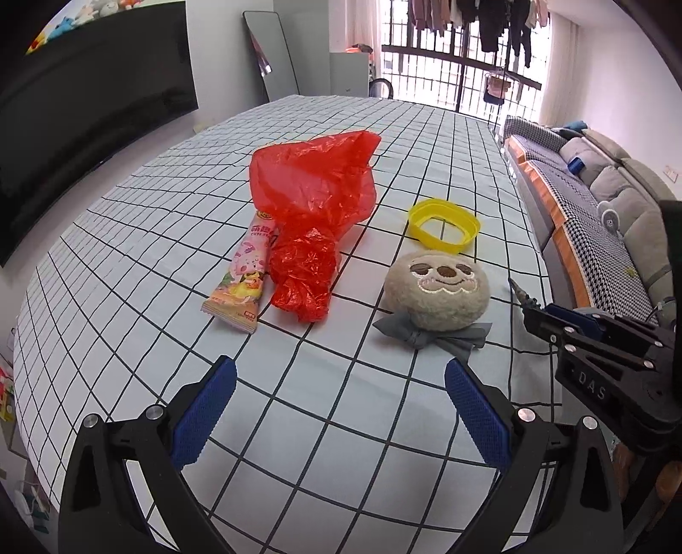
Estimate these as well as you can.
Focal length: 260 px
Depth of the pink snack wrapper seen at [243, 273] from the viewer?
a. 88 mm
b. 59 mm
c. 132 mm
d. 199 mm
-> d. 199 mm
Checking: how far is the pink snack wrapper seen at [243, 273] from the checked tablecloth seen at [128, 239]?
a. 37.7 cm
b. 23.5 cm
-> b. 23.5 cm
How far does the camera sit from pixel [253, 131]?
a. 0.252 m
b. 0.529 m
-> b. 0.529 m
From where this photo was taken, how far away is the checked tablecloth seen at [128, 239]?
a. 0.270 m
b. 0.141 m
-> a. 0.270 m
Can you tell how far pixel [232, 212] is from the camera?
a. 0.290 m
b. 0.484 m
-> a. 0.290 m
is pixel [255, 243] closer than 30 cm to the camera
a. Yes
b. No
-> a. Yes
